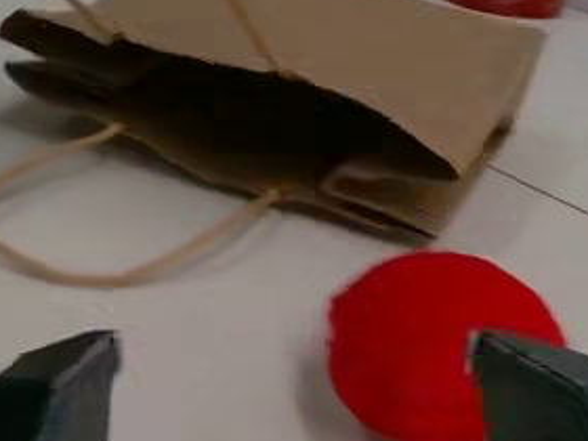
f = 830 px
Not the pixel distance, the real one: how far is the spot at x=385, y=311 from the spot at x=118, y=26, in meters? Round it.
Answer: approximately 0.21 m
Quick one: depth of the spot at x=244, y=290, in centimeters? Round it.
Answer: approximately 27 cm
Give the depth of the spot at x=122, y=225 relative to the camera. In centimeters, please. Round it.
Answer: approximately 29 cm
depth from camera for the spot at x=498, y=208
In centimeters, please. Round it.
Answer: approximately 34 cm
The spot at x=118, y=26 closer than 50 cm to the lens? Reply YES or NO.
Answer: YES
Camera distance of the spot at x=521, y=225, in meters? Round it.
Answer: approximately 0.33 m
